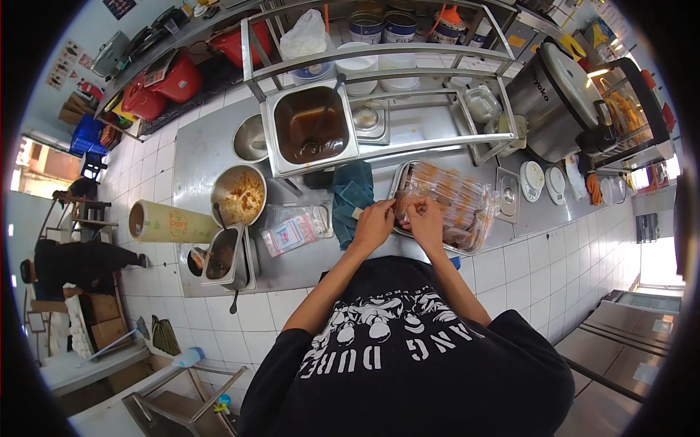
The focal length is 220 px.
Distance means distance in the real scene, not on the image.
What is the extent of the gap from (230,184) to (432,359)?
69.3 centimetres

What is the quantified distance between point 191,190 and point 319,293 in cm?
63.6

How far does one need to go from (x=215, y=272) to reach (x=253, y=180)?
0.307 metres

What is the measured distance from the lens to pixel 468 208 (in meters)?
0.554

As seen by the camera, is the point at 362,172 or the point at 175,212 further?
the point at 362,172

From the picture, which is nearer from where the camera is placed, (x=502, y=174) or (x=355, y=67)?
(x=355, y=67)

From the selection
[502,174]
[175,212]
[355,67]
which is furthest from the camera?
[502,174]

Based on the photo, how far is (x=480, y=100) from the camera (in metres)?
0.616

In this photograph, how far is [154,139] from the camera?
5.597ft

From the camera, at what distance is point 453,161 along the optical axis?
27.04 inches

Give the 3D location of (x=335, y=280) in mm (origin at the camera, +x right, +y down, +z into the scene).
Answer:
(-27, 111, 430)

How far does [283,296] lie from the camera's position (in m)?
1.516

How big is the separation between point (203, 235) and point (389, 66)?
79.9cm

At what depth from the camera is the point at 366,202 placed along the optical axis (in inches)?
22.82

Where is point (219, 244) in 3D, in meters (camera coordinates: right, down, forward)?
(-0.360, 0.058, 0.543)

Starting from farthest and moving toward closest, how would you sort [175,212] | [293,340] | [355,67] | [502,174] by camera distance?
[502,174], [355,67], [175,212], [293,340]

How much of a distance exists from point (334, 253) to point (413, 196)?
27.7cm

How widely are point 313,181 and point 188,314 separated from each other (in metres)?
1.798

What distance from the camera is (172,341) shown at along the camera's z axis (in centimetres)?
145.0

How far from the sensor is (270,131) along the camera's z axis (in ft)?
1.316

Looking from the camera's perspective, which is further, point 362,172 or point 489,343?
point 362,172

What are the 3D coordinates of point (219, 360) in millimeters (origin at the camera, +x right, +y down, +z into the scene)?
(-1107, 1173, 1410)

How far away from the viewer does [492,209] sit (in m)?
0.531
